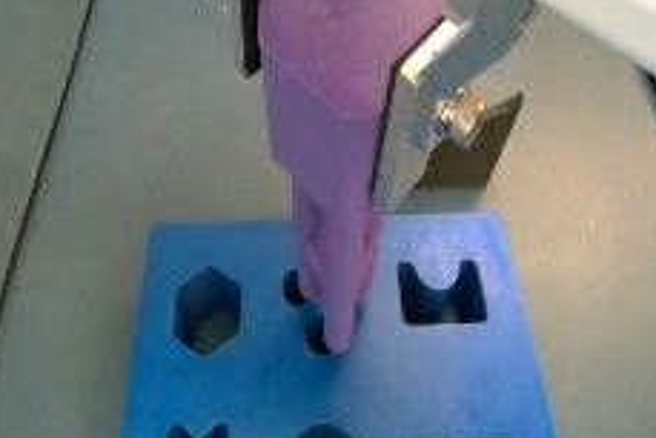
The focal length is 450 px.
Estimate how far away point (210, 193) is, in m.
0.36
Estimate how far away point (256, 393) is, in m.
0.24
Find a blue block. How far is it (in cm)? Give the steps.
Pixel: (462, 402)
Edge pixels: (130, 389), (539, 389)
Size in the image = 539 − 130 = 409 px
Physical size ≈ 22.4 cm
Depth = focal length × physical size / size in the image = 450 × 22.4 / 409 = 24.6 cm
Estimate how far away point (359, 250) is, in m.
0.18
